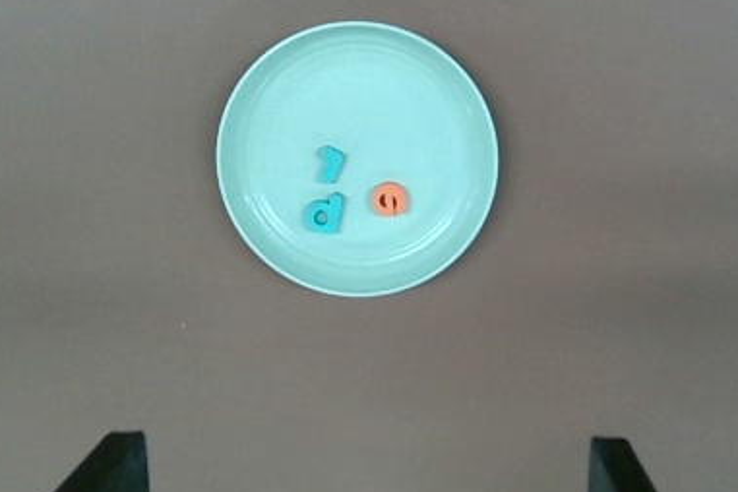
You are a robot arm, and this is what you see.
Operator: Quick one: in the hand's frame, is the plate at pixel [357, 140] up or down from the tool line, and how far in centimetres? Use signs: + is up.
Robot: 4.5
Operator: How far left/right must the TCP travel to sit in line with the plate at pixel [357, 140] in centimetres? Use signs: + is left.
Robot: 3.5
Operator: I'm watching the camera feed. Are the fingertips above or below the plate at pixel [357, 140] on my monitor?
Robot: below
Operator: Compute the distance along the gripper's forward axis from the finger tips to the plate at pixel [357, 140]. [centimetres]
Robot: 38.8
